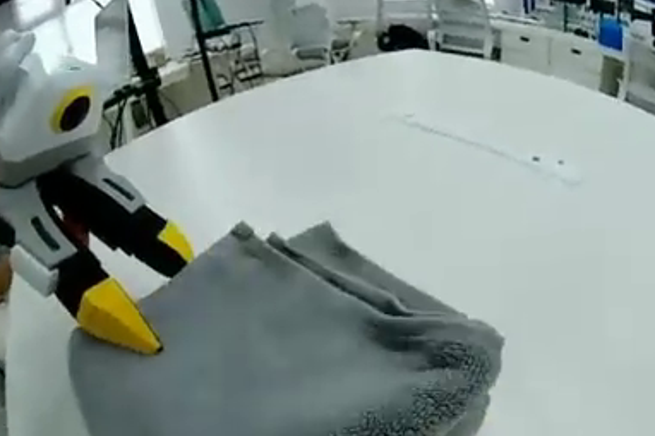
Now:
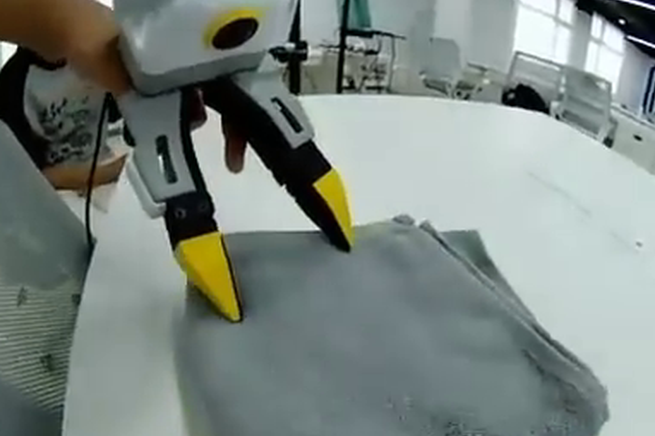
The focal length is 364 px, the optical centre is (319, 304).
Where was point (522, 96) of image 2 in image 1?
[396, 37]
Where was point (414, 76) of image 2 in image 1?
[286, 52]
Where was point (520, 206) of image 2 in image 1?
[391, 171]
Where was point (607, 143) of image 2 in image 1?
[495, 54]
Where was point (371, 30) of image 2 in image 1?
[225, 26]
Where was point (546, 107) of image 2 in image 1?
[423, 39]
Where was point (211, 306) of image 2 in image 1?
moved
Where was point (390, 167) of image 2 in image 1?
[247, 180]
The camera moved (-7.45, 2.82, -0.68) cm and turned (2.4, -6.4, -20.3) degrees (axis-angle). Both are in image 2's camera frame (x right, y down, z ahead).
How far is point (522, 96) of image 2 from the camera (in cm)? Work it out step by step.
In image 1: (396, 37)
Lens distortion: too large to triangulate
Depth ~ 202.8 cm
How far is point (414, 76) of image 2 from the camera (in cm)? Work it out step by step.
In image 1: (286, 52)
Lens distortion: too large to triangulate
Depth ~ 282.5 cm
